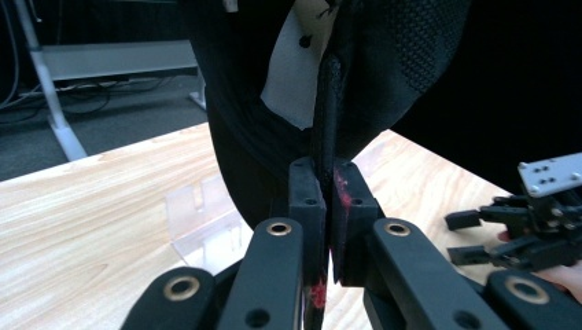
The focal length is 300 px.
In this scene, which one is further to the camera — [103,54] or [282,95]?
[103,54]

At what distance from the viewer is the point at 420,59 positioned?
96 mm

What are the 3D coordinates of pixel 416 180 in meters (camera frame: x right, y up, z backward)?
(0.203, -0.025, -0.482)

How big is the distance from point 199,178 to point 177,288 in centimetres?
35.7

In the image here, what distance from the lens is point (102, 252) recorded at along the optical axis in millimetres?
292

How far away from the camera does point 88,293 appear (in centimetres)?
25.9

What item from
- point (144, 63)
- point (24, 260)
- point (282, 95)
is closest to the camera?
point (282, 95)

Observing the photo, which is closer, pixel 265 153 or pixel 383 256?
pixel 383 256

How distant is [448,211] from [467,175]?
0.129m

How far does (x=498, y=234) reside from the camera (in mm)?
376

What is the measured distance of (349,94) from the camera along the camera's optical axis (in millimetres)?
100

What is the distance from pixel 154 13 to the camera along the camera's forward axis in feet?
5.294

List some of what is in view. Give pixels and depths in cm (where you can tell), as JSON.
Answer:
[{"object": "clear plastic stand", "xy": [207, 222]}, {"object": "cap", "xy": [385, 70], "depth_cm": 9.0}]

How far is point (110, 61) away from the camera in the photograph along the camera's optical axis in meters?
1.431

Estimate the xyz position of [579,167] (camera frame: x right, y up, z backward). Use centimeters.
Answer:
(27.9, -0.2, -28.6)

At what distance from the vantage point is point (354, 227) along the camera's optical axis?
0.079m

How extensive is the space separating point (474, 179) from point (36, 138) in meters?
1.714

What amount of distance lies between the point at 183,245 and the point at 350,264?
269 mm
